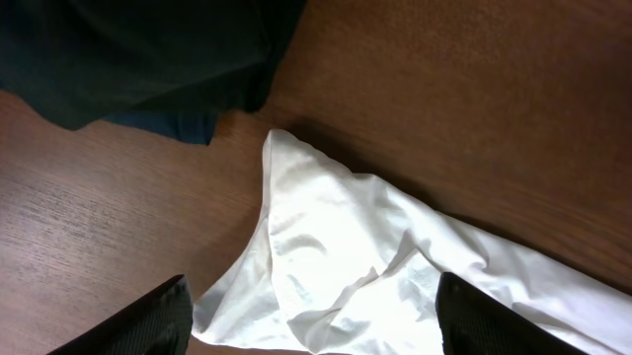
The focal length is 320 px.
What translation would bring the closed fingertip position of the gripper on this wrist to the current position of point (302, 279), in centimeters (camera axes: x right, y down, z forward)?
(-1.1, 4.6, 15.7)

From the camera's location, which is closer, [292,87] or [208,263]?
[292,87]

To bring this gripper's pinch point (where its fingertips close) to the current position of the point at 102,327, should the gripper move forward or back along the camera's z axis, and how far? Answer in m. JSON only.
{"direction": "back", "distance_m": 0.031}

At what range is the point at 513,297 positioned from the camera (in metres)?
0.259

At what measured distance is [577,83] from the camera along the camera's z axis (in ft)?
0.803

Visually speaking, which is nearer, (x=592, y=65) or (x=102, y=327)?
(x=102, y=327)

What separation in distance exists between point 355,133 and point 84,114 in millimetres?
179

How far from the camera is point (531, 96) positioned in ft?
0.809

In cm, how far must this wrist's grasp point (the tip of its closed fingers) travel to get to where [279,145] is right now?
13.3

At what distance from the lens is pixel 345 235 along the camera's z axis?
230 millimetres

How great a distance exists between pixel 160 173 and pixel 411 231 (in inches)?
8.01

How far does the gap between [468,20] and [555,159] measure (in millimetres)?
131

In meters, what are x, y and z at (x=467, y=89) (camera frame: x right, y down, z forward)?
(0.115, -0.069, 0.245)

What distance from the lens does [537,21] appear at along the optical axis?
0.237 metres

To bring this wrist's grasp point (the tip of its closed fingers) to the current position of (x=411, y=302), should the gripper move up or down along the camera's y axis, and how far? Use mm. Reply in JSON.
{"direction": "down", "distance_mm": 62}

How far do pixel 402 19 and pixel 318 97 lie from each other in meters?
0.084

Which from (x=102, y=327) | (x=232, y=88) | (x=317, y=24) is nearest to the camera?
(x=102, y=327)

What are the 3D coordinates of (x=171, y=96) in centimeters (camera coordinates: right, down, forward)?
(-9.0, -5.1, 19.5)

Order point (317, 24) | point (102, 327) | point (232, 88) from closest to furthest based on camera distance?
point (102, 327) < point (232, 88) < point (317, 24)

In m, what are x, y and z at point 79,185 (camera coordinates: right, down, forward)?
(-0.194, 0.006, 0.259)

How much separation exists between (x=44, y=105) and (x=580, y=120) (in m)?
0.369

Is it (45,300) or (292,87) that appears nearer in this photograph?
(292,87)

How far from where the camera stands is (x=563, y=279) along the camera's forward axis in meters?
0.262

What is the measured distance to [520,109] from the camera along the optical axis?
248 millimetres

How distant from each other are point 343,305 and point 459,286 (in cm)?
18.9

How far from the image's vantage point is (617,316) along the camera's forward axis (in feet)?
0.864

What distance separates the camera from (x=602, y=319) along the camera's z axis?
0.264 m
